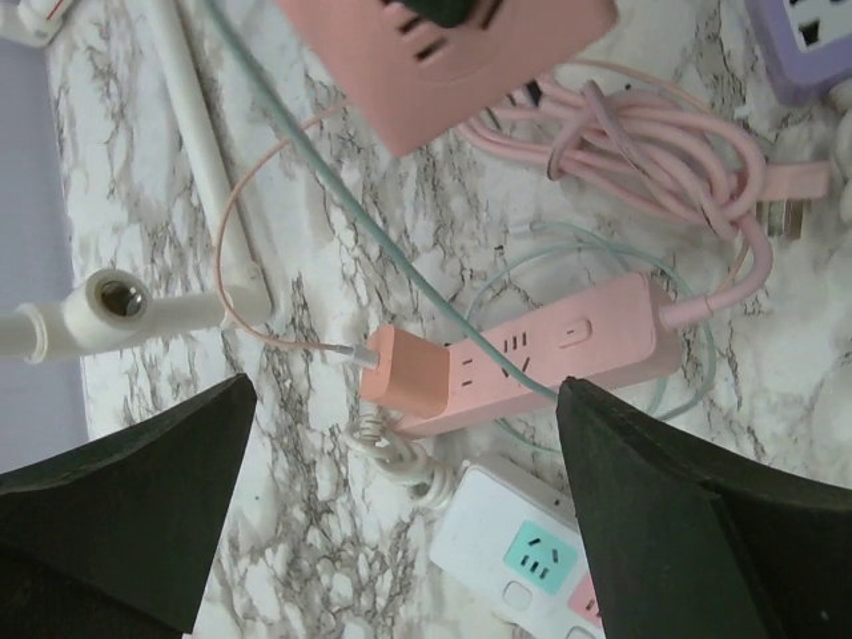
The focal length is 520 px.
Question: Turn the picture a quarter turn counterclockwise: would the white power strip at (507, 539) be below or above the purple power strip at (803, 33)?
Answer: Below

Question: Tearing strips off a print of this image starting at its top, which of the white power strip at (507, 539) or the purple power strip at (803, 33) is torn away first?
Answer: The purple power strip

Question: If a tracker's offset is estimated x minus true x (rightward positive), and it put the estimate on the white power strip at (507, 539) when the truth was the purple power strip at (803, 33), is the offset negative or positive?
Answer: Negative

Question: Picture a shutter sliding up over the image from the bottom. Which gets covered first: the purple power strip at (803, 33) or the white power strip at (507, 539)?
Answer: The white power strip

